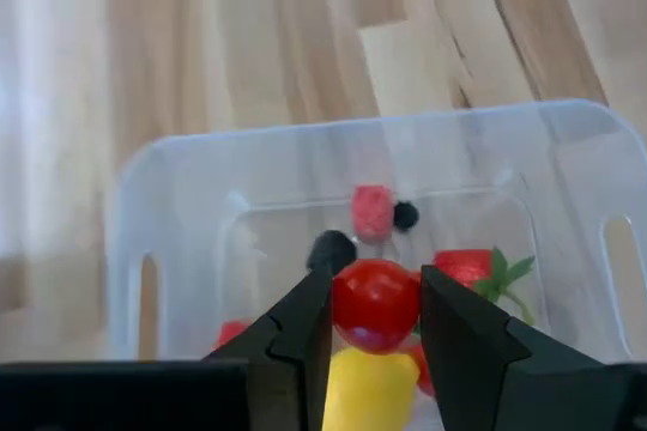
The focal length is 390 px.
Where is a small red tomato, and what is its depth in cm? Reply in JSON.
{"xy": [375, 304], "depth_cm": 9.6}
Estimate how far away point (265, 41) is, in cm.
23.6
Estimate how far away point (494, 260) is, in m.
0.173
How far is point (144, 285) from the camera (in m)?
0.209
